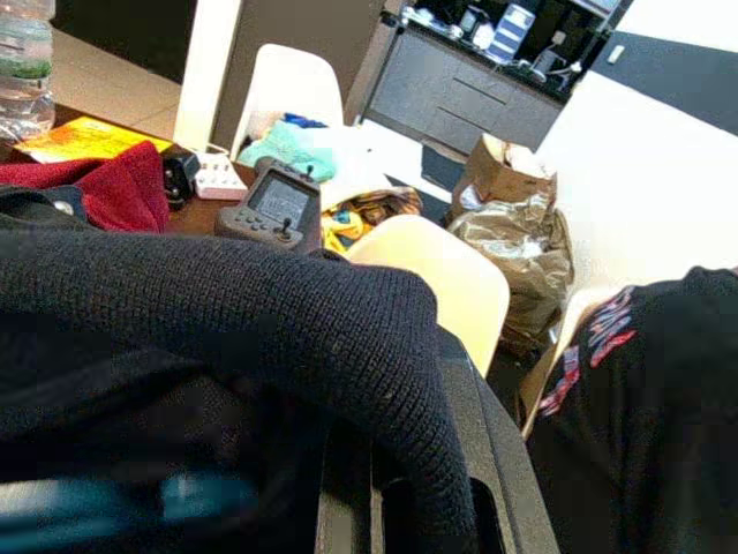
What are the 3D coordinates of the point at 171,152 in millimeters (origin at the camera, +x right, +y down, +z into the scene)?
(-243, -137, 562)

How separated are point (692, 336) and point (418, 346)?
1.775 feet

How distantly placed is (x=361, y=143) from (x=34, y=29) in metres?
0.967

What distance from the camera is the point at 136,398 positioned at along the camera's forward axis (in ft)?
0.328

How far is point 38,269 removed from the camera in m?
0.068

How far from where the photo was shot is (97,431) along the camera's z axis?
10.0 cm

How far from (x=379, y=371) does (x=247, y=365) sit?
0.020 m

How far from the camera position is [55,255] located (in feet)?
0.226

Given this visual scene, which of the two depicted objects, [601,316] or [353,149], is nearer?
[601,316]

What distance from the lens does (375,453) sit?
6.8 cm

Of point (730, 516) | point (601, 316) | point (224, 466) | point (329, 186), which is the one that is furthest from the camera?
point (329, 186)

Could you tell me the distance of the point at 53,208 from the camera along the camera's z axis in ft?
0.833

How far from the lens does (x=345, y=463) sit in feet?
0.217

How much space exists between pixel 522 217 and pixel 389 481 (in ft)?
6.130

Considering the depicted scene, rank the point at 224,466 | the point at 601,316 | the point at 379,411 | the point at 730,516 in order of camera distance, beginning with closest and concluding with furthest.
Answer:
1. the point at 379,411
2. the point at 224,466
3. the point at 730,516
4. the point at 601,316

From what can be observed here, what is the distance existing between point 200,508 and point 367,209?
1.165 m

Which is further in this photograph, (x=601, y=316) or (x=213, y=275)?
(x=601, y=316)

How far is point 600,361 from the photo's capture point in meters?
0.562

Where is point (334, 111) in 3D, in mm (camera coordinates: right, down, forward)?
(-104, -450, 1356)

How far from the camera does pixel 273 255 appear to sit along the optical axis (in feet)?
0.233

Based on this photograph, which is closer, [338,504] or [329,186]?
[338,504]

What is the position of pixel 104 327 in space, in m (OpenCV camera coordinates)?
(-0.039, 0.009, 0.067)

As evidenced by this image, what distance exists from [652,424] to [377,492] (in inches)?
20.98
